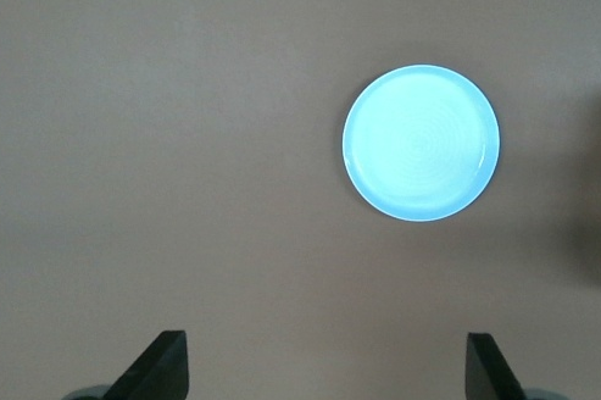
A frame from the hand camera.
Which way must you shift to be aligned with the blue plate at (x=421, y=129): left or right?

right

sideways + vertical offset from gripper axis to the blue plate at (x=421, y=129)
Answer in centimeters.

right 8.8 and up 8.8

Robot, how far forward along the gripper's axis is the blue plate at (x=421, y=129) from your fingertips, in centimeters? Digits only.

41.6

